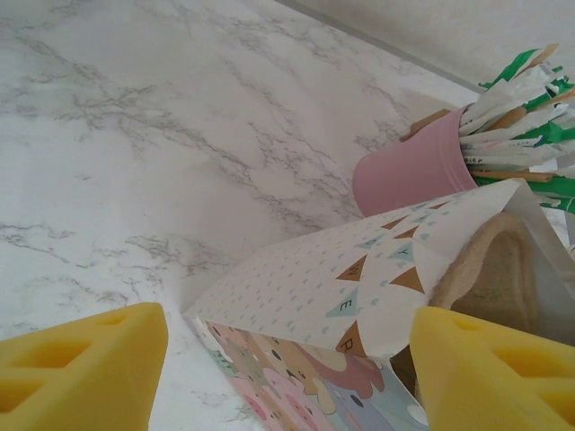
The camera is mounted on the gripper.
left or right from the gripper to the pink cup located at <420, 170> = right
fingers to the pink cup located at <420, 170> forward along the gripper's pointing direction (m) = 0.277
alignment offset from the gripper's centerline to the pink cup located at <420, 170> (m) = 0.135 to the right and 0.065 down
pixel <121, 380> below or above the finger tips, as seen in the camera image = below
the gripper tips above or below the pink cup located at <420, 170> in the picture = below
